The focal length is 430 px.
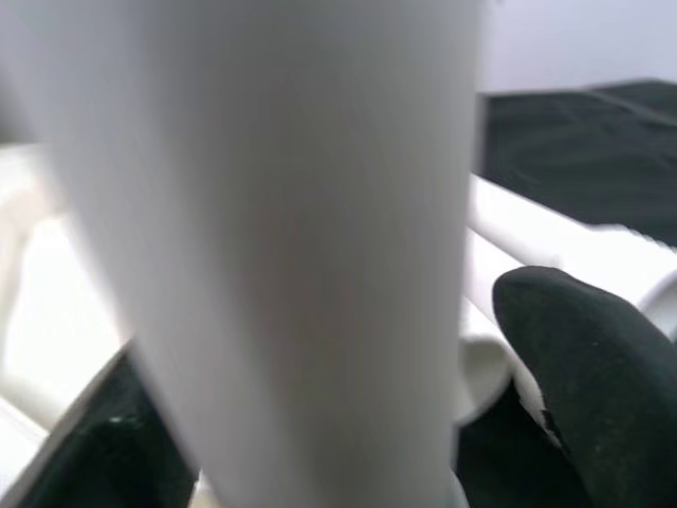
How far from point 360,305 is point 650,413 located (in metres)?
0.04

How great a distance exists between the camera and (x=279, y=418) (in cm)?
6.2

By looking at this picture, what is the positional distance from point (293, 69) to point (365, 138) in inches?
0.57

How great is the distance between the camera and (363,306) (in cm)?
6.1

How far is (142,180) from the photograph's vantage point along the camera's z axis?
0.08 m

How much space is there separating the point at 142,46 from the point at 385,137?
45 millimetres

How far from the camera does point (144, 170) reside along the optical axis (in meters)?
0.08

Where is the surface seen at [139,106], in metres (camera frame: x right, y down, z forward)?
(-0.036, -0.026, 0.076)

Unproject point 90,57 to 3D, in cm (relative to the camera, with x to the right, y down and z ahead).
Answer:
(-5.2, -4.0, 8.7)

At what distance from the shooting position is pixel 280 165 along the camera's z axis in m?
0.06

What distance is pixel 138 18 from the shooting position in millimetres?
73

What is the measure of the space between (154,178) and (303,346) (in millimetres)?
40

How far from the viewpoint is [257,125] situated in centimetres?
5.6

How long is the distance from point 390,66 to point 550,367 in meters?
0.06

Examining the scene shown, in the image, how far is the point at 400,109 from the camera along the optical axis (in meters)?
0.08

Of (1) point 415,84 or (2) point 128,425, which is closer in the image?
(2) point 128,425

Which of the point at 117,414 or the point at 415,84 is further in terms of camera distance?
the point at 415,84

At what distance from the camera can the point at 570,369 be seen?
0.07 metres

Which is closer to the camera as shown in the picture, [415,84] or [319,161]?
[319,161]

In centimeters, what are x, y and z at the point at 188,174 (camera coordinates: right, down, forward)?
(-2.4, -1.2, 6.9)
